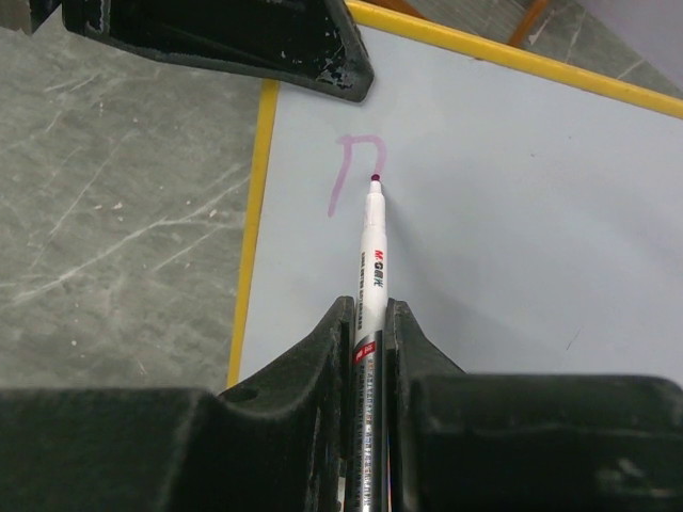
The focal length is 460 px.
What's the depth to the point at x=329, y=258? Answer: Close to 22.0 centimetres.
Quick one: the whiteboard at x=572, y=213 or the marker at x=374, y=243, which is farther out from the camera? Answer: The whiteboard is further away.
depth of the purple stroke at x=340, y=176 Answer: 19.1 centimetres or so.
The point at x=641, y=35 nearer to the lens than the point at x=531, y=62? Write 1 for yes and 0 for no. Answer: 0
